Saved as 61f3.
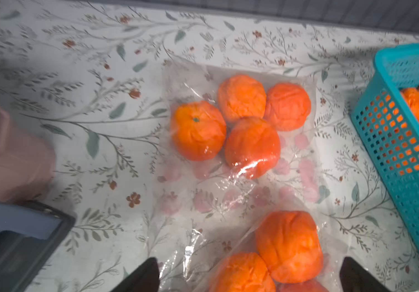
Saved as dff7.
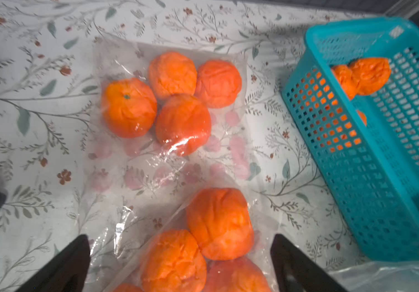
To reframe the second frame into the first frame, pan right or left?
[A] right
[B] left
B
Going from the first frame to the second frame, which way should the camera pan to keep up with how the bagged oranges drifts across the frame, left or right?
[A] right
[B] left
B
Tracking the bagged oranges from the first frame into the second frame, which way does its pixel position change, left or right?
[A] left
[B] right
A
